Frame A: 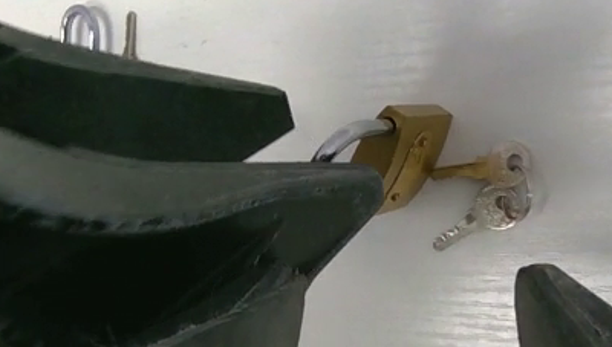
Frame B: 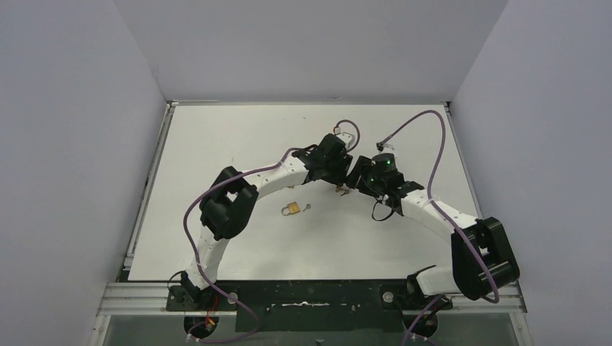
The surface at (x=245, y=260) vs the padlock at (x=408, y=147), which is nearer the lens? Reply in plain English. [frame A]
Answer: That's the surface at (x=245, y=260).
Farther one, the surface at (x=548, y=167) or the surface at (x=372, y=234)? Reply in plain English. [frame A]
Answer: Looks like the surface at (x=372, y=234).
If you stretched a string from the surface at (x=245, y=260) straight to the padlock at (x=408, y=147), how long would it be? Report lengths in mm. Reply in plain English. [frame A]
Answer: My estimate is 73 millimetres.
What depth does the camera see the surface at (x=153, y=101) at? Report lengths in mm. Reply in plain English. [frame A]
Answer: About 166 millimetres from the camera.
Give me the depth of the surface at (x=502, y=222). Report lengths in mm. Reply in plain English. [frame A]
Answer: About 204 millimetres from the camera.
